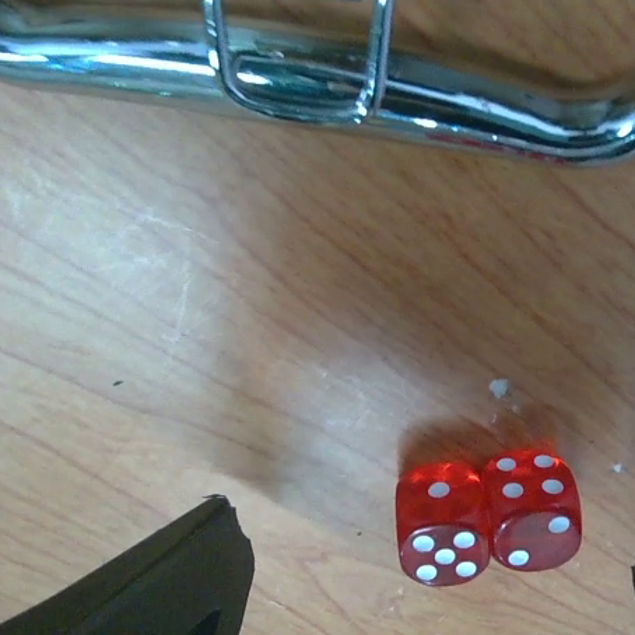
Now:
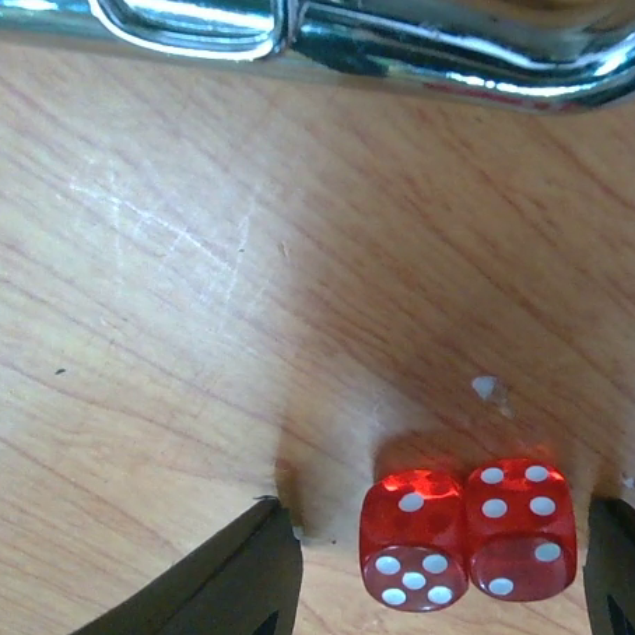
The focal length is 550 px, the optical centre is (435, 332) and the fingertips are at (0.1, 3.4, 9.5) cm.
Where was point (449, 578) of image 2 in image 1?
[475, 552]
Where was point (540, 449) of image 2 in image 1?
[544, 441]
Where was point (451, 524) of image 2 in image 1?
[475, 506]
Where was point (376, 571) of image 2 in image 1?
[413, 549]
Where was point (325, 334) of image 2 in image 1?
[364, 346]
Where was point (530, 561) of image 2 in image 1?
[545, 533]
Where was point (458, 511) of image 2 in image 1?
[480, 495]
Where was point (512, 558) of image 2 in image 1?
[529, 532]
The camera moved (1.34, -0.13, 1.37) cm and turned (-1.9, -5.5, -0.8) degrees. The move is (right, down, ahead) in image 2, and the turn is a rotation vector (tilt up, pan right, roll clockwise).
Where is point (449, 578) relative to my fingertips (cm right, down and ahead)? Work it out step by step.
Match in image 1: (475, 552)
Lens distortion: small
Corrected for the turn = (475, 552) rotated by (1.9, 5.5, 0.8) degrees = (525, 534)
Parallax in x = 525 − 449 = 76 px
Pixels from centre = 525 − 435 = 90 px
Depth = (focal length × move right − pixels from centre × move ahead) / parallax = (550 × 1.34 − 90 × 1.37) / 76 = (737 − 123.3) / 76 = 613.7 / 76 = 8.1 cm
Right of the camera = (x − centre x) × depth / focal length = (449 − 435) × 8.1 / 550 = 0.2 cm
Down from the camera = (y − centre y) × depth / focal length = (578 − 332) × 8.1 / 550 = 3.6 cm
Offset = (right, down, depth) − fingertips = (0.2, 3.6, 8.1) − (0.1, 3.4, 9.5) = (0.1, 0.2, -1.4) cm
Between the fingers? yes
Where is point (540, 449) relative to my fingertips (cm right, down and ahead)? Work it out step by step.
Match in image 1: (544, 441)
Lens distortion: small
Corrected for the turn = (544, 441) rotated by (1.9, 5.5, 0.8) degrees = (598, 426)
Parallax in x = 598 − 540 = 58 px
Pixels from centre = 598 − 435 = 163 px
Depth = (focal length × move right − pixels from centre × move ahead) / parallax = (550 × 1.34 − 163 × 1.37) / 58 = (737 − 223.31) / 58 = 513.69 / 58 = 8.9 cm
Right of the camera = (x − centre x) × depth / focal length = (540 − 435) × 8.9 / 550 = 1.7 cm
Down from the camera = (y − centre y) × depth / focal length = (449 − 332) × 8.9 / 550 = 1.9 cm
Offset = (right, down, depth) − fingertips = (1.7, 1.9, 8.9) − (0.1, 3.4, 9.5) = (1.6, -1.5, -0.6) cm
Between the fingers? maybe
